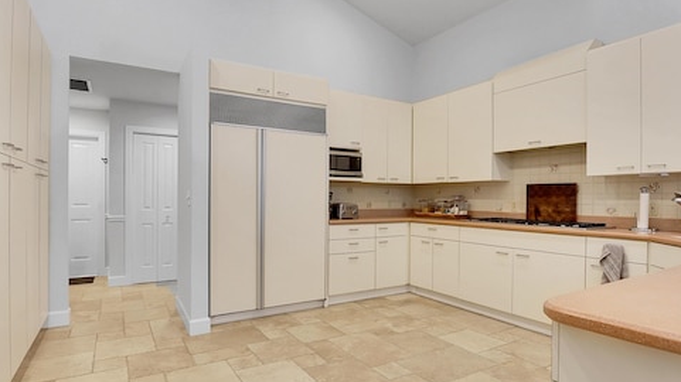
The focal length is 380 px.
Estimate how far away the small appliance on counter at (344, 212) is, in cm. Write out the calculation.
Opposite edges: (329, 211), (358, 211)
Physical size ≈ 33.5 cm
Size in the image = 358 − 329 = 29 px
Depth = focal length × physical size ÷ size in the image = 380 × 33.5 ÷ 29 = 439.0 cm
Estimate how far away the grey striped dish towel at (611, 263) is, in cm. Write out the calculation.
Opposite edges: (611, 243), (611, 282)
Physical size ≈ 27.4 cm
Size in the image = 282 − 243 = 39 px
Depth = focal length × physical size ÷ size in the image = 380 × 27.4 ÷ 39 = 267.0 cm
